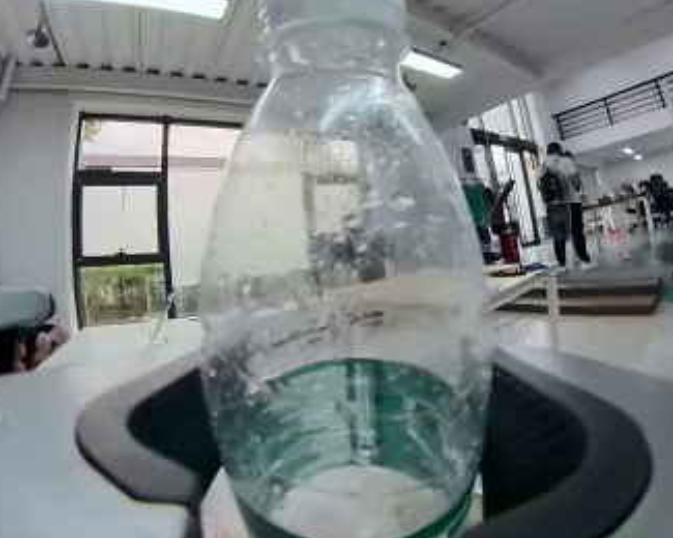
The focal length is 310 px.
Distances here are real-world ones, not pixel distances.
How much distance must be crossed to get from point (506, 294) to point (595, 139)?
5.414 meters

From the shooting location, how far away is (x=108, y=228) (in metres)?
2.789

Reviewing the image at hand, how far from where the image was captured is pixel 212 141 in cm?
322.7

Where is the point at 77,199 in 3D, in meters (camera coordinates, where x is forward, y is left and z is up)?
(2.573, 2.556, 0.534)

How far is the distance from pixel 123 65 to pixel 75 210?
1.473 meters

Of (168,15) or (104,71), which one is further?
(104,71)

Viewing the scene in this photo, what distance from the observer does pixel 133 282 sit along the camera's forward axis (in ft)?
9.677

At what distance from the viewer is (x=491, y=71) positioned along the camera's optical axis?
3023mm

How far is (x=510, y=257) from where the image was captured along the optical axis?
4732mm

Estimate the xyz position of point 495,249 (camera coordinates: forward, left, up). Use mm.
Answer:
(4837, -2634, 241)

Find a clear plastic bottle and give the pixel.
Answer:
(344, 350)

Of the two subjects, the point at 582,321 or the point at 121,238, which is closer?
the point at 582,321

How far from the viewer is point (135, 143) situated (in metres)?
2.839

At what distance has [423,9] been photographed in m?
1.804

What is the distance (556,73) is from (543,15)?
3.283ft

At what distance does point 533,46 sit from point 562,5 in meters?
0.700

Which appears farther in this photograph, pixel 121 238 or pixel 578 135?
pixel 578 135

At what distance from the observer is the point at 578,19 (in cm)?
184.6
